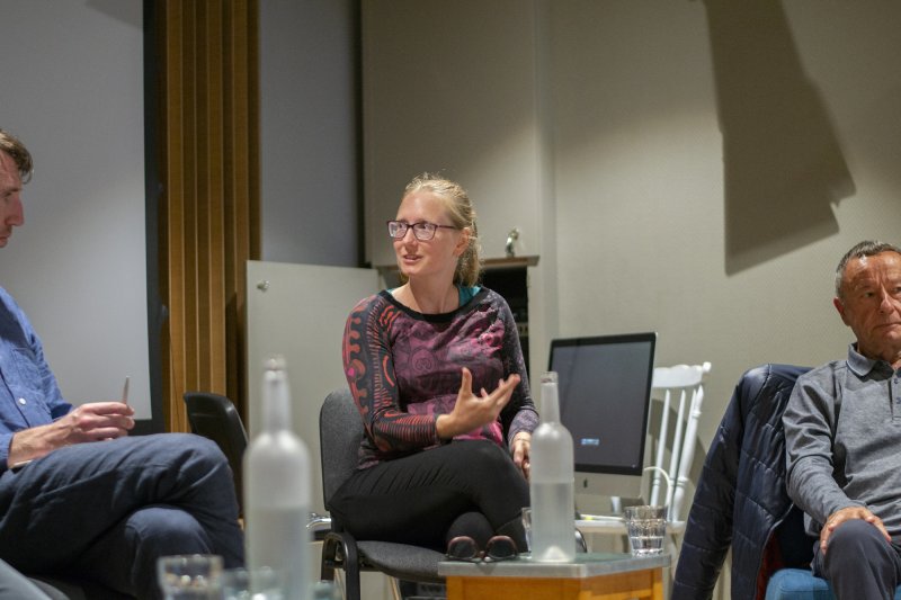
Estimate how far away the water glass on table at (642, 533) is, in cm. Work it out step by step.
Opposite edges: (645, 505), (645, 555)
Physical size ≈ 9.6 cm
Size in pixels = 555 − 505 = 50 px
Focal length ≈ 1930 px
Depth = focal length × physical size ÷ size in pixels = 1930 × 9.6 ÷ 50 = 370.6 cm
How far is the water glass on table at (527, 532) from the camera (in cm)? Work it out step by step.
Opposite edges: (527, 507), (529, 552)
Physical size ≈ 8.0 cm
Size in pixels = √((529 − 527)² + (552 − 507)²) = 45 px
Depth = focal length × physical size ÷ size in pixels = 1930 × 8.0 ÷ 45 = 343.1 cm
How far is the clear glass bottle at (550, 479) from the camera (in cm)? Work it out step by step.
Opposite edges: (548, 373), (553, 562)
Physical size ≈ 32.1 cm
Size in pixels = √((553 − 548)² + (562 − 373)²) = 189 px
Depth = focal length × physical size ÷ size in pixels = 1930 × 32.1 ÷ 189 = 327.8 cm
